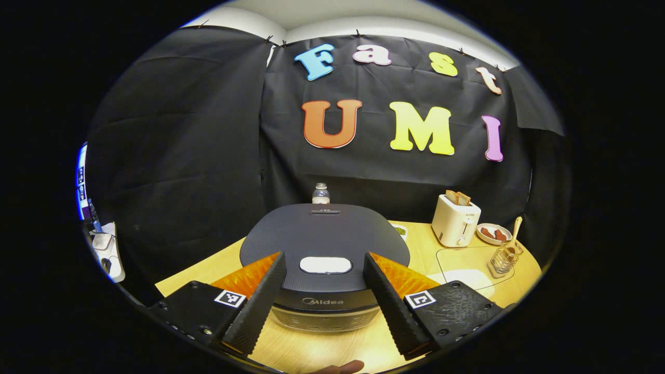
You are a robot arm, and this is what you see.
Query: Camera distance of the toaster at (455,221) in cm? Leave out the unit.
Result: 38.3
Query: Say how much deeper the spot at pixel (288,145) sits than the pale oval button at (326,265). Give it in cm. Leave out the unit.
Result: 67.6
Query: Say how far the pale oval button at (326,265) is from the toaster at (455,221). Give it in cm. Leave out the unit.
Result: 44.9
Query: At what distance from the camera does the rice cooker at (324,244) appear in cm? Leave out the unit.
Result: 17.4
